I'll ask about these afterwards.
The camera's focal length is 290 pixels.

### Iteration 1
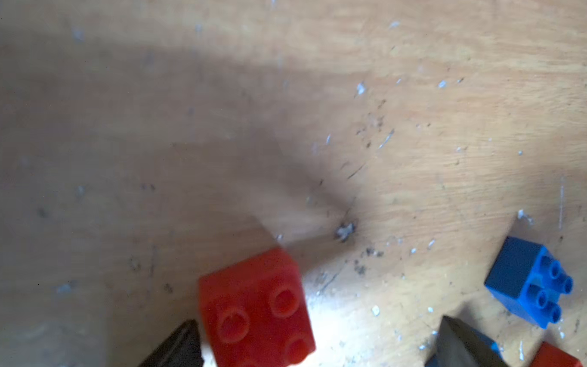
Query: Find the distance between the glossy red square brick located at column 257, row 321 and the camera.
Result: 9.0 cm
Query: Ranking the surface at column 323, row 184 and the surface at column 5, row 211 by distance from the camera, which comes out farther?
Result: the surface at column 323, row 184

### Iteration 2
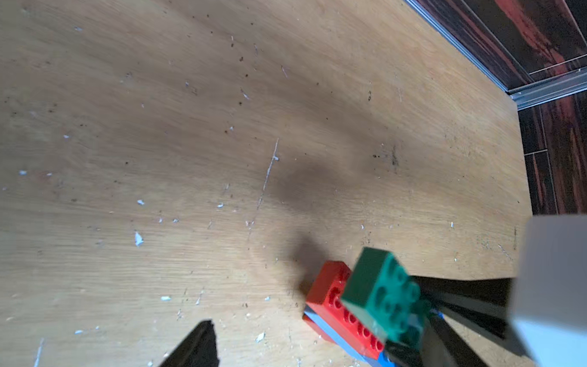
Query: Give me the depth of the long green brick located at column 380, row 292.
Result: 15.1 cm
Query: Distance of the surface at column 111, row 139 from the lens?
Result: 18.6 cm
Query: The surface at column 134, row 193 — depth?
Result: 18.9 cm
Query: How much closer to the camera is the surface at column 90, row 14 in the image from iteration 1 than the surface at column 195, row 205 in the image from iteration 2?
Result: 12.2 cm
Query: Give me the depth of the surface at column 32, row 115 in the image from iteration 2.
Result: 16.7 cm
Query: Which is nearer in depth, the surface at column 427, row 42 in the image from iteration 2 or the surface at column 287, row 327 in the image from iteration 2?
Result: the surface at column 287, row 327 in the image from iteration 2
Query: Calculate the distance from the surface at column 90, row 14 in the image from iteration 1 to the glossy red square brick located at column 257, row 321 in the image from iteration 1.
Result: 9.8 cm
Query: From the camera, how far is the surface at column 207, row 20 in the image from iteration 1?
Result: 9.6 cm
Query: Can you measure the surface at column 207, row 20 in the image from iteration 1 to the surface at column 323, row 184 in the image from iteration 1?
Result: 6.9 cm
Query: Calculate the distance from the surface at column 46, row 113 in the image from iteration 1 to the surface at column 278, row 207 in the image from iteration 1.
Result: 7.4 cm
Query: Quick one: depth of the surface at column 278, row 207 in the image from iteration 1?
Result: 11.1 cm
